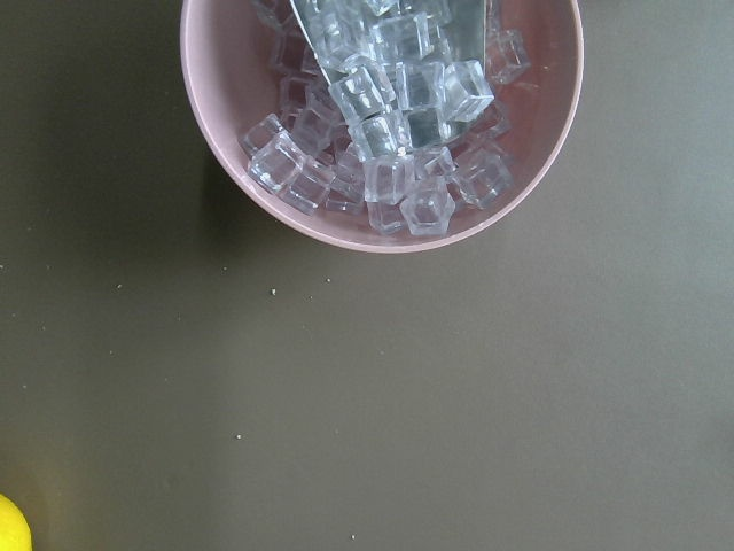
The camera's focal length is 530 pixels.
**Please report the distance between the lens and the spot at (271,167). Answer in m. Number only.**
0.28

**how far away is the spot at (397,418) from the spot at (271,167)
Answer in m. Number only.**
0.19

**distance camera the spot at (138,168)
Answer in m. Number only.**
0.34

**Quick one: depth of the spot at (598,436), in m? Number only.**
0.38

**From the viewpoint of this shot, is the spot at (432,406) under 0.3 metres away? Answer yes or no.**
no

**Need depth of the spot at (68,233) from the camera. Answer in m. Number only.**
0.34

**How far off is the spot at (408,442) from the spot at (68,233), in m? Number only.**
0.26

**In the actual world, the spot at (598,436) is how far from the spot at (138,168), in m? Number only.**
0.37

